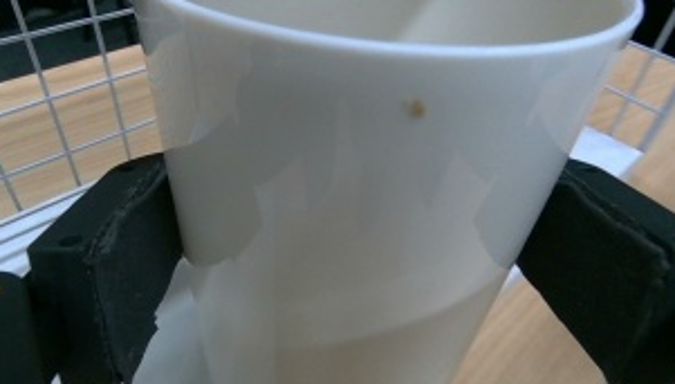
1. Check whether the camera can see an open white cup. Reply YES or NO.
YES.
